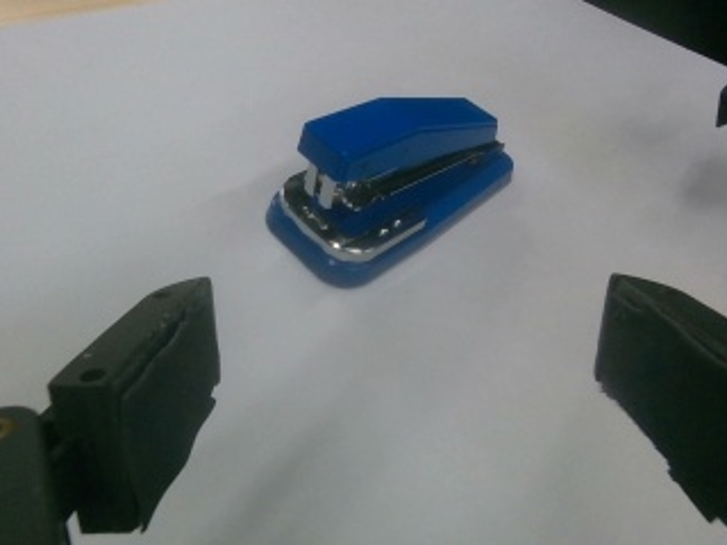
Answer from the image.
Q1. Of the spot at pixel (405, 500) and the spot at pixel (255, 112), which one is farther from the camera? Answer in a sentence.
A1. Comparing how far the spot at pixel (255, 112) and the spot at pixel (405, 500) are from the camera, the farther is the spot at pixel (255, 112).

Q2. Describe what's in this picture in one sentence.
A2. A blue stapler with metal parts sits on a white surface, with two dark gripper jaws in the foreground on either side.

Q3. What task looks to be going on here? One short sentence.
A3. The gripper seems to be lining up to pick up a stapler.

Q4. Where along the depth axis is the spot at pixel (239, 64), counting from the camera? Answer in a sentence.
A4. The estimated depth of the spot at pixel (239, 64) from the camera is 0.298 metres.

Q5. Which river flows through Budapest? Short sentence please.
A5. The Danube flows through Budapest.

Q6. Where along the depth axis is the spot at pixel (260, 371), counting from the camera? Answer in a sentence.
A6. The spot at pixel (260, 371) is at a depth of 0.171 metres.

Q7. Let me know the depth of the stapler at (394, 185). Answer in a sentence.
A7. The picture puts the stapler at (394, 185) at a depth of 0.208 metres.

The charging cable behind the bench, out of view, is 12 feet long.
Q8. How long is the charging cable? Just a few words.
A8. 12 feet

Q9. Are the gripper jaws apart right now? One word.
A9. Yes

